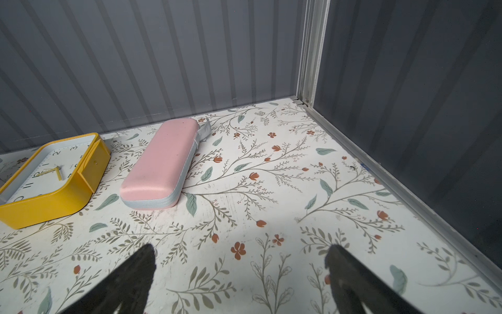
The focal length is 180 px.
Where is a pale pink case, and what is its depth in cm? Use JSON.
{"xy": [152, 185], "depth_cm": 22.3}
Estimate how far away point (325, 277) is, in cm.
17.4
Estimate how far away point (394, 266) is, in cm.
17.7
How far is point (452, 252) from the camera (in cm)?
18.3
